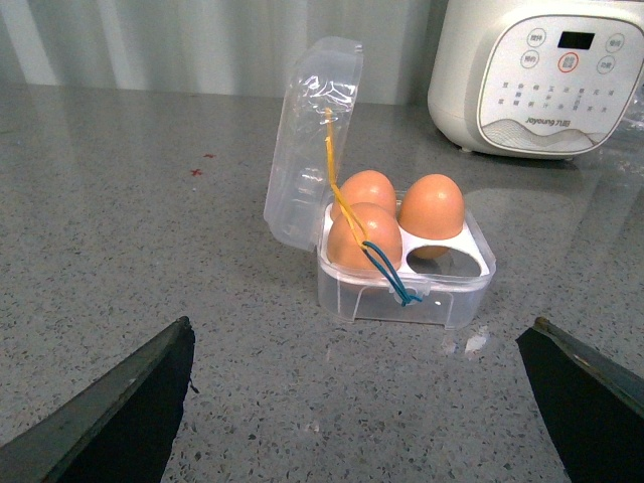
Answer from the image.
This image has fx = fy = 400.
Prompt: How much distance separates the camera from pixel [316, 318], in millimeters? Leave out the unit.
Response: 233

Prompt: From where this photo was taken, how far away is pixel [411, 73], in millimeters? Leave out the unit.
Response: 667

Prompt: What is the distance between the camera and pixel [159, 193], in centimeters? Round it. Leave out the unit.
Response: 36

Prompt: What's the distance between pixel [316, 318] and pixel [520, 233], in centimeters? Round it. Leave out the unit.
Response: 20

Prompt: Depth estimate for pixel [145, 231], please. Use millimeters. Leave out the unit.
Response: 303

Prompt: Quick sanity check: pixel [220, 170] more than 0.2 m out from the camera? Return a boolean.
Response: True

